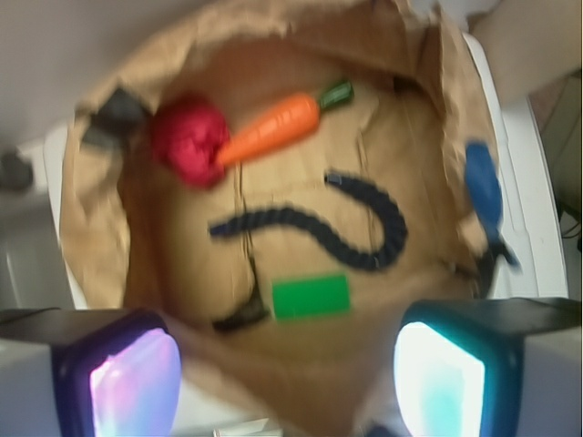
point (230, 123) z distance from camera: 0.260 meters.
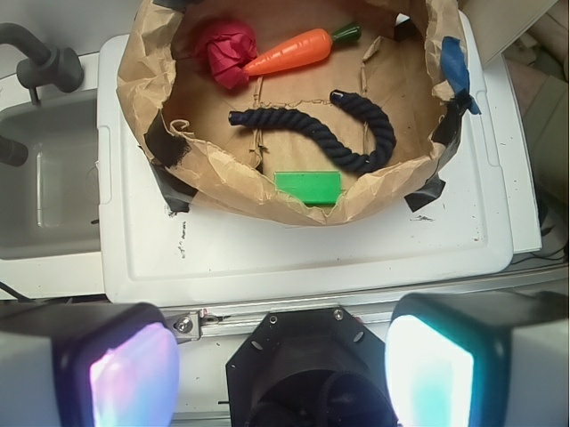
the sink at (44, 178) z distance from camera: 0.350 meters.
